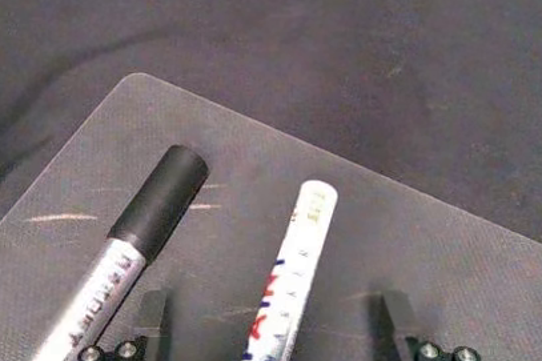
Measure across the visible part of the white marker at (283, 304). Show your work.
Real span ≈ 1.5 cm
Edges: (263, 297), (304, 311)
Span in pixels = √((304 - 263)² + (311 - 297)²) = 43 px
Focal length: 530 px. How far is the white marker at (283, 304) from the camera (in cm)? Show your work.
Distance from the camera = focal length · real span / span in pixels = 530 · 1.5 / 43 = 18.5 cm
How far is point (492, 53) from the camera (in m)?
0.27
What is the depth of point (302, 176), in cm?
22.5
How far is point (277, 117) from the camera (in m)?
0.24
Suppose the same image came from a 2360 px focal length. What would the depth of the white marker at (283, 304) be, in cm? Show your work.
Distance from the camera = focal length · real span / span in pixels = 2360 · 1.5 / 43 = 82.3 cm
